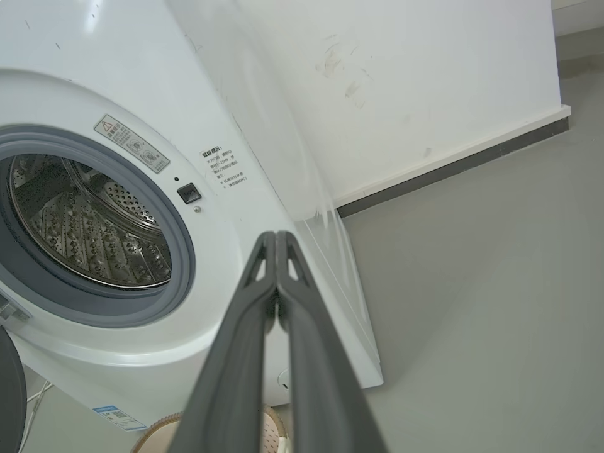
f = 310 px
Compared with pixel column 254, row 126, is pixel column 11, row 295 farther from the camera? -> Yes.
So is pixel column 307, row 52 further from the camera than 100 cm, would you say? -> No.
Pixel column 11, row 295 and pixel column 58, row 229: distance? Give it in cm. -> About 23.5 cm.
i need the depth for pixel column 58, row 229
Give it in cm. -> About 65.4 cm.
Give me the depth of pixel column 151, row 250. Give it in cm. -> About 80.4 cm.
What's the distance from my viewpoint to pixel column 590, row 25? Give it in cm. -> About 119.5 cm.
